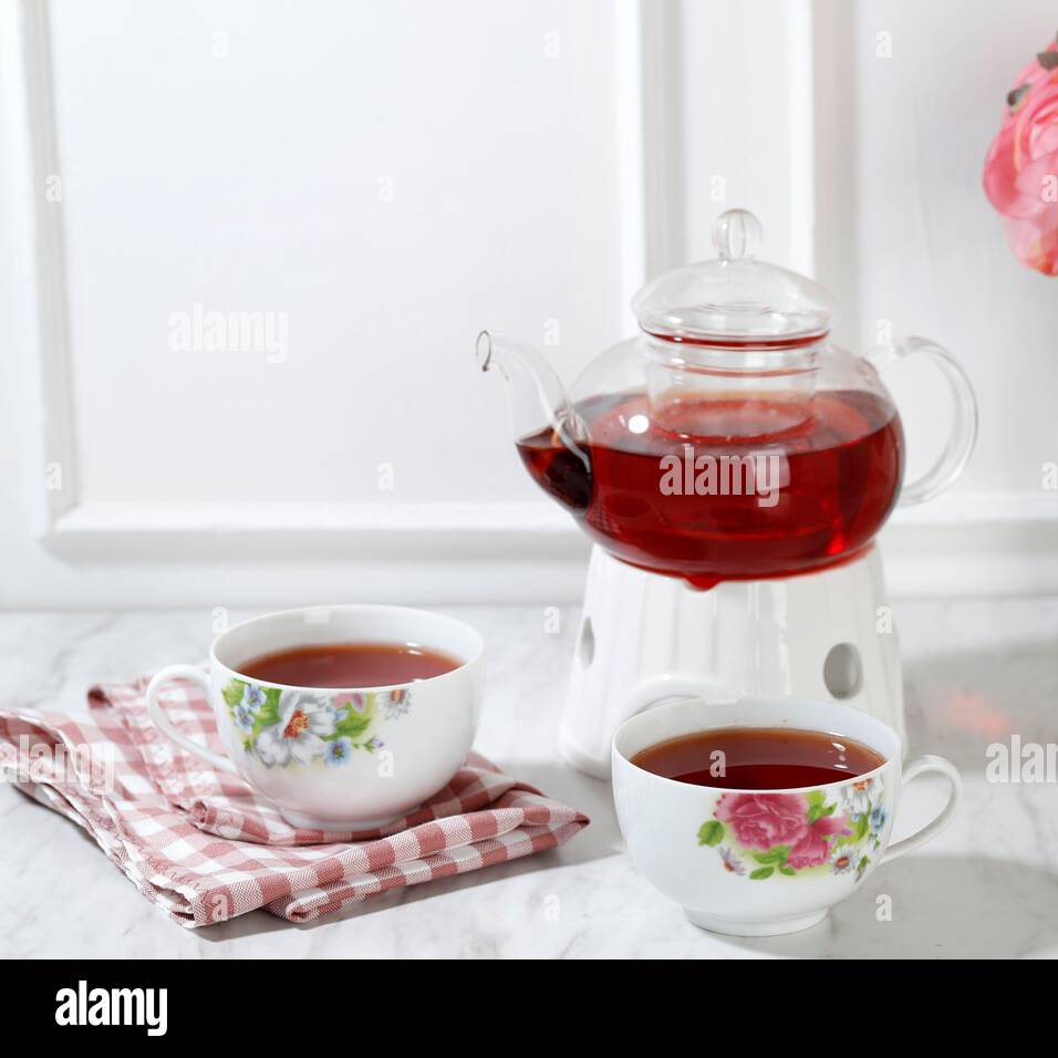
* **the glass teapot at (727, 425) range from camera:** 101.5 cm.
* **line length the white teacup at (747, 853) to the teapot lid at (734, 296):** 24.6 cm.
* **camera range to the red tea in teapot at (727, 479):** 99.7 cm.
* **far object the spot at (790, 245) vs the teapot lid at (734, 296):** The spot at (790, 245).
* **camera range to the white teacup at (747, 853):** 90.4 cm.
* **the spot at (1039, 571) distance from viewpoint:** 131.8 cm.
* **the spot at (358, 204) range from camera:** 126.5 cm.
* **the spot at (195, 807) depth (from camera):** 100.4 cm.
